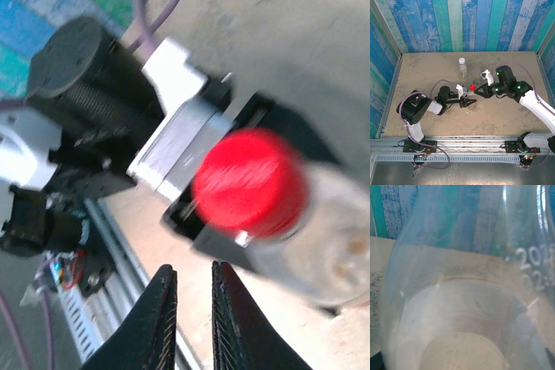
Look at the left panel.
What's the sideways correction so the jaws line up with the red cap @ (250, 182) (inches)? 0.6 in to the right.
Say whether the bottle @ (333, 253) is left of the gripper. No.
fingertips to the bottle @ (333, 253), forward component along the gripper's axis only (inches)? 1.3 in.
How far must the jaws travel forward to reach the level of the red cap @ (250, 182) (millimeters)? 6 mm.
